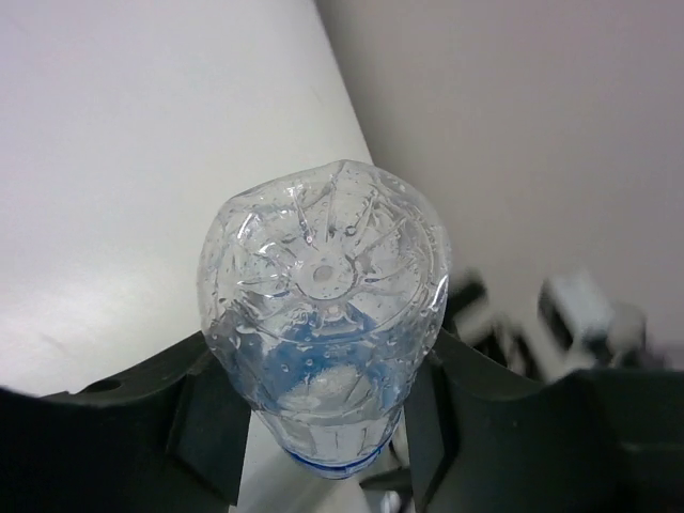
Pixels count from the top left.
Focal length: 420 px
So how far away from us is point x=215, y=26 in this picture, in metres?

In this image, the depth of point x=215, y=26 is roughly 0.541 m.

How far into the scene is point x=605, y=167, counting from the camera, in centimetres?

The camera sees point x=605, y=167 at a depth of 62.7 cm.

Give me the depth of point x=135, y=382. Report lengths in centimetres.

The range from the camera to point x=135, y=382 is 7.7 cm.

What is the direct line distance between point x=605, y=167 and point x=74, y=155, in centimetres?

Point x=74, y=155 lies at a distance from point x=605, y=167 of about 68.8 cm.

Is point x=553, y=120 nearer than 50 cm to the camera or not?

No.

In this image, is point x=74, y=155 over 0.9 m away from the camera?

No.

